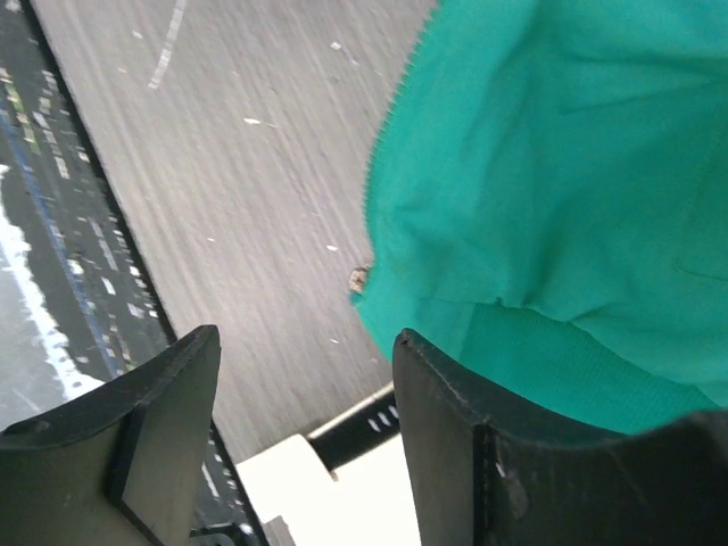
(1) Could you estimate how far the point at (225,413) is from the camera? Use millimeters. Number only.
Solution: 300
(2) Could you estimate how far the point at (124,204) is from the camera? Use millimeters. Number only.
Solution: 300
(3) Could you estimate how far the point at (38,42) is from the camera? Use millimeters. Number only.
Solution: 302
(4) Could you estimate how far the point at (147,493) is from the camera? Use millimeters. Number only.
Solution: 82
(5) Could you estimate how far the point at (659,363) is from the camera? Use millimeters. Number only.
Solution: 181
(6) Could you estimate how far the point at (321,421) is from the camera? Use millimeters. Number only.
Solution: 273
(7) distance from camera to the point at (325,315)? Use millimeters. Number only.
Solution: 258
